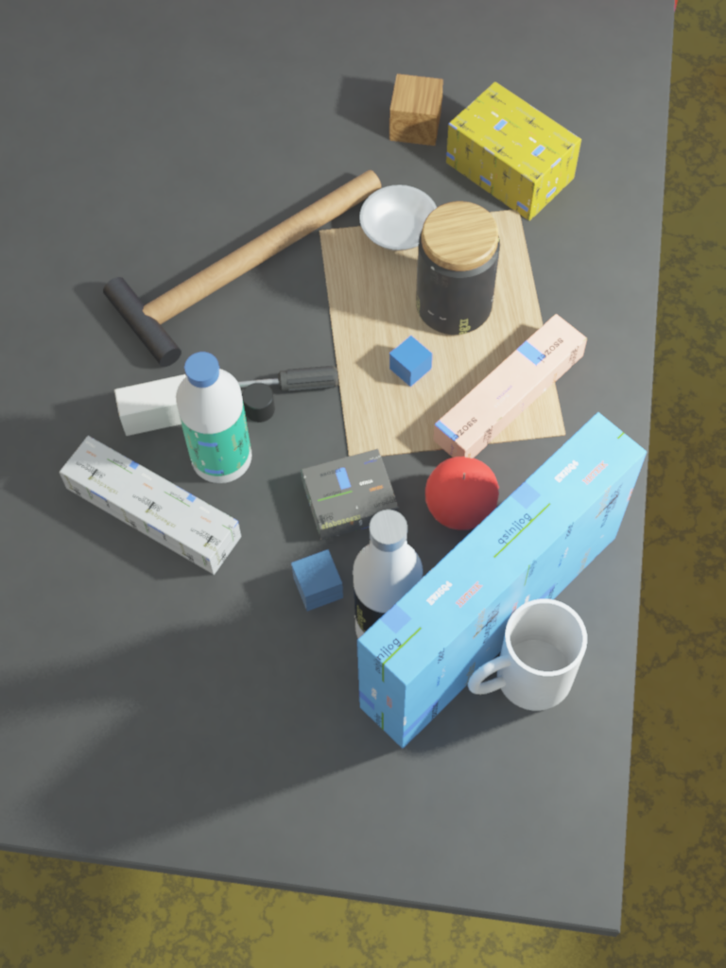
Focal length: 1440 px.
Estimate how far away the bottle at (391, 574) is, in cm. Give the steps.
Real size ≈ 5.8 cm
Edges: (354, 574), (422, 574)
Size in pixels = 422 - 354 = 68 px
Depth = focal length × real size / size in pixels = 1440 × 5.8 / 68 = 122.8 cm
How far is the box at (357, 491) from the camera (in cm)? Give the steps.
Real size ≈ 8.0 cm
Edges: (310, 505), (389, 482)
Size in pixels = √((389 - 310)² + (505 - 482)²) = 82 px
Depth = focal length × real size / size in pixels = 1440 × 8.0 / 82 = 140.5 cm
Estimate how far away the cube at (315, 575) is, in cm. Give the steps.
Real size ≈ 4.8 cm
Edges: (309, 557), (326, 603)
Size in pixels = √((326 - 309)² + (603 - 557)²) = 49 px
Depth = focal length × real size / size in pixels = 1440 × 4.8 / 49 = 141.1 cm
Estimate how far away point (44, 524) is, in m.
1.42
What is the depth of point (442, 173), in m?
1.60
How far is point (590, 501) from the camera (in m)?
1.22
